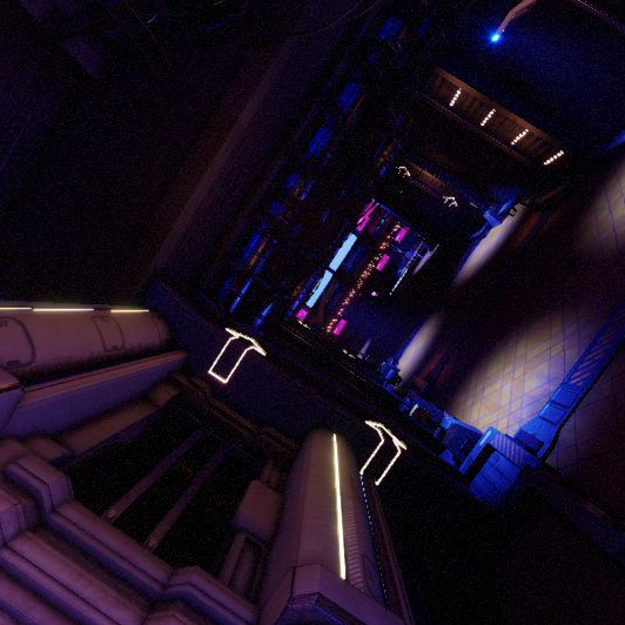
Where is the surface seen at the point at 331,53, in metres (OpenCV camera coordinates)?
(0.47, -6.59, 10.07)

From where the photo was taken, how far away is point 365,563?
3.83 m

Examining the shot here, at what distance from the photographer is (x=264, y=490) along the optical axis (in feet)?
18.7

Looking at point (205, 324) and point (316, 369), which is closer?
point (205, 324)

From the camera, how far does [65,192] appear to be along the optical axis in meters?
7.90

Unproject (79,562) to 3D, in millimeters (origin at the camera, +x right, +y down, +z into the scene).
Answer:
(-1963, 2101, 2966)

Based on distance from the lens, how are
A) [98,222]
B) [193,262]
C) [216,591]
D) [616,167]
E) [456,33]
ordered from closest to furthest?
[216,591] → [98,222] → [193,262] → [456,33] → [616,167]

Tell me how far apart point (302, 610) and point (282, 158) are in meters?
10.1

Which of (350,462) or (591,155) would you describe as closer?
(350,462)

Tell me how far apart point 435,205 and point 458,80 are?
15.3 m

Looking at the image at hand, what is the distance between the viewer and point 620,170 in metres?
13.7

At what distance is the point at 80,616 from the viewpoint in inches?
100

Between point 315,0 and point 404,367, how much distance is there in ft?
62.1

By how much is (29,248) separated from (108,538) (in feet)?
23.6

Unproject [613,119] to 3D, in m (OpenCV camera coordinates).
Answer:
(11.15, -7.12, 14.85)

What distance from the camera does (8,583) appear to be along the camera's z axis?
252cm

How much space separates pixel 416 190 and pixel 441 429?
2422cm

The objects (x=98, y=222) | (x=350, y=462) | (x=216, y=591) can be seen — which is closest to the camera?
(x=216, y=591)

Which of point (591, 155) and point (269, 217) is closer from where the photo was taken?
point (269, 217)

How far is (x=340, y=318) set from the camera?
190 ft

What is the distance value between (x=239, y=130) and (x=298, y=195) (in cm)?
389

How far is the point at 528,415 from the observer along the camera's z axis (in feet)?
31.9

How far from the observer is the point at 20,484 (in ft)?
10.2
